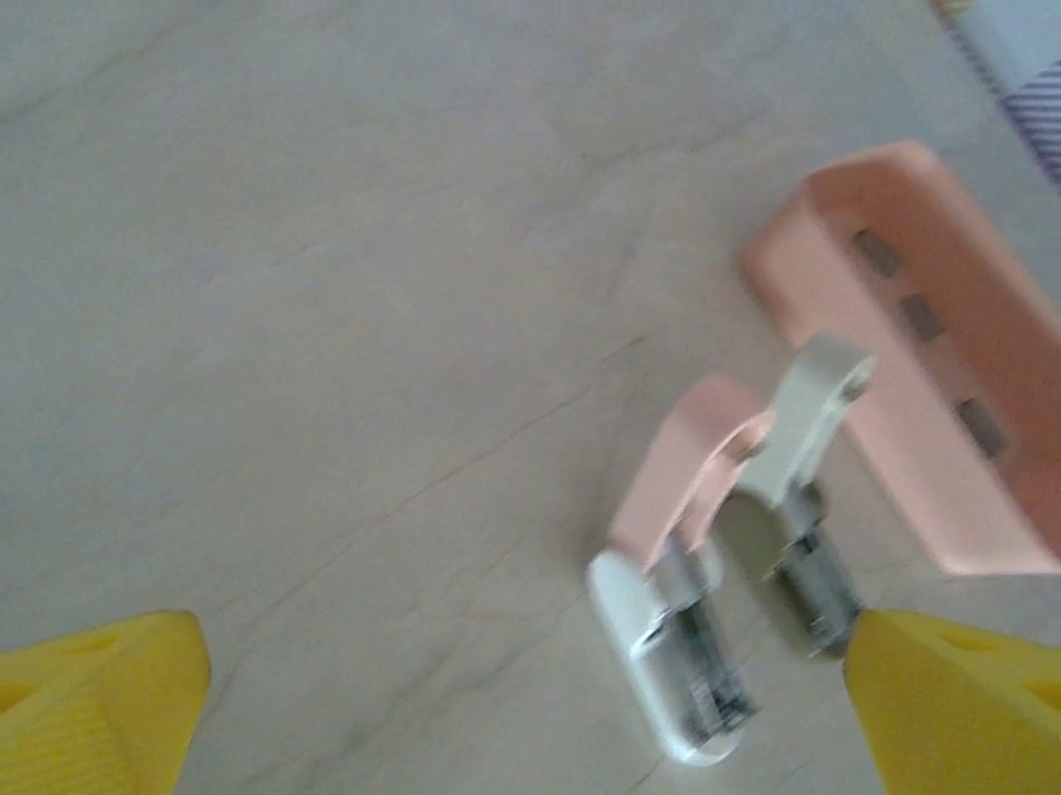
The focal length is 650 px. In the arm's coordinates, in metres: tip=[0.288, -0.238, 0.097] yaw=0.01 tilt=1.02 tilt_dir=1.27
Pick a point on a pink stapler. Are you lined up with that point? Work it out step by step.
Pink stapler: at (683, 481)
Where the gripper would land, going straight down: (377, 688)
Error right in the picture ≈ 0.053 m
Error up in the picture ≈ 0.041 m
Picture right, in the arm's axes = (cos(yaw), sin(yaw)) = (cos(0.01), sin(0.01)) = (1.000, 0.010)
Picture up, in the arm's axes = (-sin(yaw), cos(yaw)) = (-0.010, 1.000)
Move = error right * picture right + error up * picture up = 0.053 * (1.000, 0.010) + 0.041 * (-0.010, 1.000) = (0.053, 0.042) m
New position = tip + move = (0.288, -0.238) + (0.053, 0.042) = (0.341, -0.196) m
Length of the move = sqrt(0.053^2 + 0.042^2) = 0.068 m
Lined up (within 0.02 m)? 0.068 >= 0.02, so no
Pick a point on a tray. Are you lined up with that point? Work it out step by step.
Tray: at (970, 515)
Where the gripper would land, going straight down: (377, 688)
Error right in the picture ≈ 0.215 m
Error up in the picture ≈ 0.062 m
Picture right, in the arm's axes = (cos(yaw), sin(yaw)) = (cos(0.01), sin(0.01)) = (1.000, 0.010)
Picture up, in the arm's axes = (-sin(yaw), cos(yaw)) = (-0.010, 1.000)
Move = error right * picture right + error up * picture up = 0.215 * (1.000, 0.010) + 0.062 * (-0.010, 1.000) = (0.214, 0.064) m
New position = tip + move = (0.288, -0.238) + (0.214, 0.064) = (0.502, -0.174) m
Length of the move = sqrt(0.214^2 + 0.064^2) = 0.223 m
Lined up (within 0.02 m)? 0.223 >= 0.02, so no
